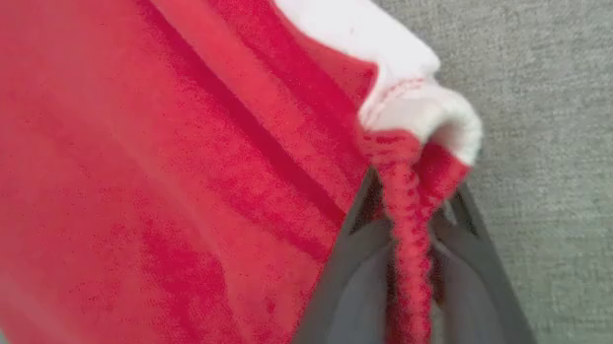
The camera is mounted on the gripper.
depth from camera for the spot at pixel (579, 80)
92 mm

Q: distance between the spot at pixel (177, 150) and the spot at pixel (380, 232)?
85 mm

Point to the garment, then give the depth in millimeters. If it isn't there, say 'missing'.
(138, 158), 160 mm

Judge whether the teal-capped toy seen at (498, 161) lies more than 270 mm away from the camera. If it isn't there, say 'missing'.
missing

